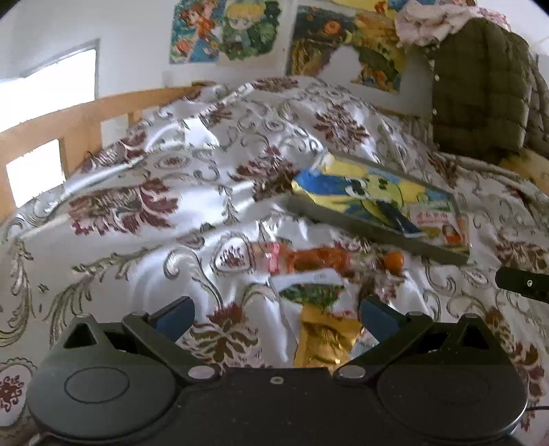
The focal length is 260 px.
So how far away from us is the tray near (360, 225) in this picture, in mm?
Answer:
421 mm.
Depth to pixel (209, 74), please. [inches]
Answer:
38.8 in.
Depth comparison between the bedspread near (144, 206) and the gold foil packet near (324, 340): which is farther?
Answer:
The bedspread.
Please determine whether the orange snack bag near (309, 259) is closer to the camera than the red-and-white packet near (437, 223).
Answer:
Yes.
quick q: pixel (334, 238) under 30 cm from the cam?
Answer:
No.
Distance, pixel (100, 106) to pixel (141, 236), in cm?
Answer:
38.0 cm.
